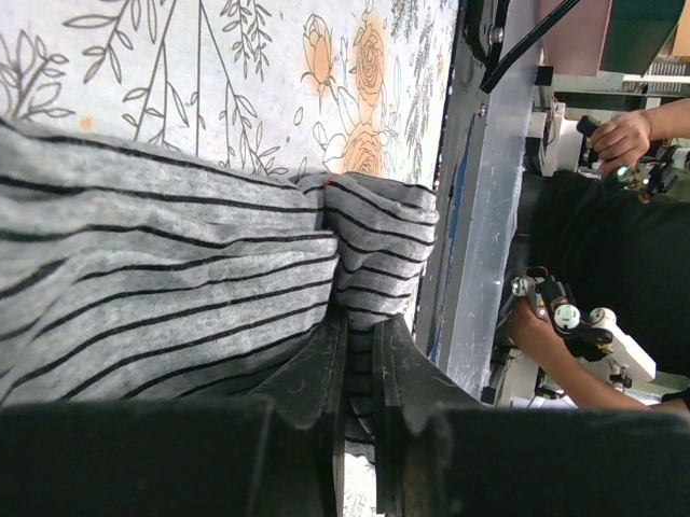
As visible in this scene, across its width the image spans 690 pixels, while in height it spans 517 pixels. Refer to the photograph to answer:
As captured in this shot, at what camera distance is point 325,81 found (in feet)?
0.479

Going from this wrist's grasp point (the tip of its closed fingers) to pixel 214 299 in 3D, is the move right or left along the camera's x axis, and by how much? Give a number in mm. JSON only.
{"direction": "left", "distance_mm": 34}

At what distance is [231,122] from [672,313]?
3.305 feet

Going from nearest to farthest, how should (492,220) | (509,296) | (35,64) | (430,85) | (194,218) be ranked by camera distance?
(35,64), (194,218), (430,85), (492,220), (509,296)

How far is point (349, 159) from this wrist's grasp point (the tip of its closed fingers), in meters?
0.061

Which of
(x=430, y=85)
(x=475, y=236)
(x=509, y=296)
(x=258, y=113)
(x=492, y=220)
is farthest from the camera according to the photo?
(x=509, y=296)

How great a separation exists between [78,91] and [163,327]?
1.69 inches

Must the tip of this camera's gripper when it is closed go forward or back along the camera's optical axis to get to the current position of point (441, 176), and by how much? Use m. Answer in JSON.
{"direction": "forward", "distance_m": 0.146}

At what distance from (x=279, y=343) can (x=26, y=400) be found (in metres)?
0.053

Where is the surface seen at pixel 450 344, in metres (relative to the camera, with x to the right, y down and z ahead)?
(0.093, 0.076, 0.404)

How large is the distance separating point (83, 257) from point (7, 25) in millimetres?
34

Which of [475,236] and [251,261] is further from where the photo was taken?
[475,236]

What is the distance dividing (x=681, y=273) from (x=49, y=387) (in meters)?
1.033

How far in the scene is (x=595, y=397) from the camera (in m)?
0.889

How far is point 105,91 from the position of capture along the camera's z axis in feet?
0.267

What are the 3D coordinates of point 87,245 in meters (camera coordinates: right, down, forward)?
(-0.041, -0.002, 0.076)

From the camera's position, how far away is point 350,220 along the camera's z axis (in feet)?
0.434

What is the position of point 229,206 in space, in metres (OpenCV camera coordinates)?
(-0.025, -0.011, 0.102)

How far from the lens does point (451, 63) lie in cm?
27.4

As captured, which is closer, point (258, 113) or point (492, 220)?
point (258, 113)

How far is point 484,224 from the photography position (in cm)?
48.1

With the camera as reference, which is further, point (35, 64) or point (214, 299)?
point (214, 299)

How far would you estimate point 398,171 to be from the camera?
0.222 meters

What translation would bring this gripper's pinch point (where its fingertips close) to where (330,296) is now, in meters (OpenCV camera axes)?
(-0.011, -0.009, -0.015)

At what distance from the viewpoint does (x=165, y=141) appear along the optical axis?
3.72 inches

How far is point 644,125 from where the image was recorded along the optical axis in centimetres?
75.4

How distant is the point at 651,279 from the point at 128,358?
1012mm
